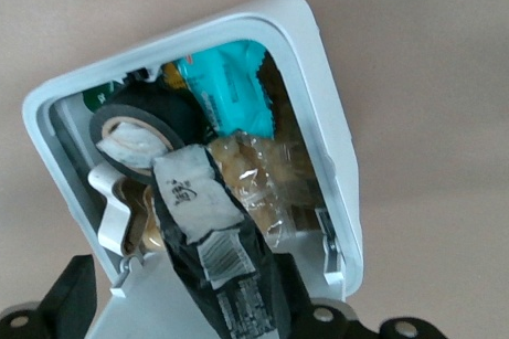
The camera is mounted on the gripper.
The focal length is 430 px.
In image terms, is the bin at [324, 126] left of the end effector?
no

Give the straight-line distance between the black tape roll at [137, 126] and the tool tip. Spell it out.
seven centimetres

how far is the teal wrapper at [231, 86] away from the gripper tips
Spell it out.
eight centimetres

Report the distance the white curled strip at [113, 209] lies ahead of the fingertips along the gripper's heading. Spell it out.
seven centimetres

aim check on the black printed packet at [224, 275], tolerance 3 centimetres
yes

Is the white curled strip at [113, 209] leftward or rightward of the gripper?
left

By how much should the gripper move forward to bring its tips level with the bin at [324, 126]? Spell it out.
three centimetres

